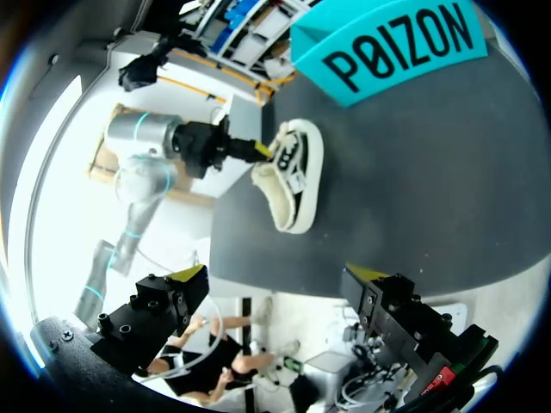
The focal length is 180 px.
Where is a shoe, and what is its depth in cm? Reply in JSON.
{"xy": [287, 180], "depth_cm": 32.5}
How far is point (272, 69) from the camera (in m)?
2.01
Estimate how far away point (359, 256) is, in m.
0.25
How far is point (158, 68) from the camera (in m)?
1.32
